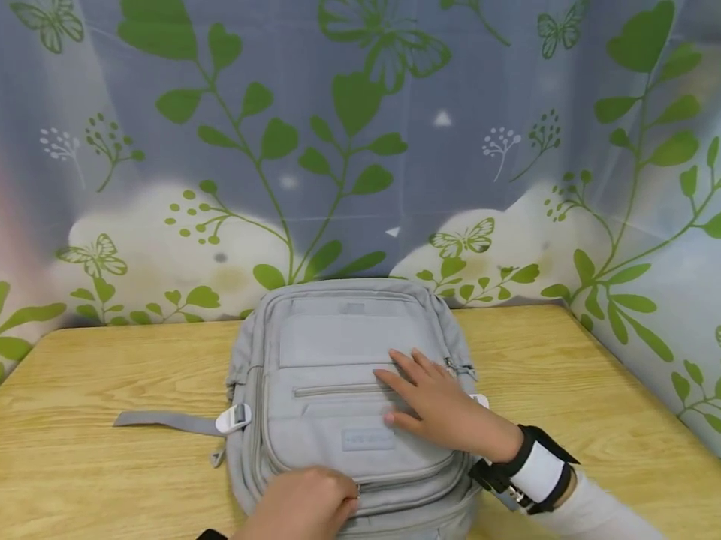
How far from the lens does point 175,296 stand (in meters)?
0.673

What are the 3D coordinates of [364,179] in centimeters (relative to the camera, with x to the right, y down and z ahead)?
(0.6, -15.0, 56.4)

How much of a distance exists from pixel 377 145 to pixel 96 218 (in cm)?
43.5

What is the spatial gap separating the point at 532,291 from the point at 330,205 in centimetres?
47.6

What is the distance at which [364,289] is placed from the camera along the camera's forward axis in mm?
659

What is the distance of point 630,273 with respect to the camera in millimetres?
632

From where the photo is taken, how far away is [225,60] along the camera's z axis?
17.88 inches

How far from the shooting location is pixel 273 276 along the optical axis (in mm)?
671

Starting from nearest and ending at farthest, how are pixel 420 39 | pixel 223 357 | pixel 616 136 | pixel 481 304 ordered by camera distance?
pixel 420 39
pixel 616 136
pixel 223 357
pixel 481 304

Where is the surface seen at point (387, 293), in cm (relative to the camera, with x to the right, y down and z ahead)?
(4.8, 4.5, 65.7)

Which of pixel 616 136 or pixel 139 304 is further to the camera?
pixel 139 304

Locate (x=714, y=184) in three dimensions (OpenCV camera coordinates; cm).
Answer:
(45.5, -12.2, 46.7)

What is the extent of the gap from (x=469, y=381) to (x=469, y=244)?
0.267 meters

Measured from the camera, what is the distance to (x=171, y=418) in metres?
0.527

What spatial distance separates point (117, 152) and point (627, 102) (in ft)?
2.307

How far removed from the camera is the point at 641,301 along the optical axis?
1.847ft

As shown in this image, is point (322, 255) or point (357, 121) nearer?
point (357, 121)

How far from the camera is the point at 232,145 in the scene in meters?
0.518

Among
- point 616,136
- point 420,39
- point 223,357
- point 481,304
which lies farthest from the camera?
point 481,304

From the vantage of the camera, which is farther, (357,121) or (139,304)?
(139,304)

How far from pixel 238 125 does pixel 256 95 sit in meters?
0.047

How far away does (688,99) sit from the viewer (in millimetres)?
488

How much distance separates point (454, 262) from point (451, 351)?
0.658 ft
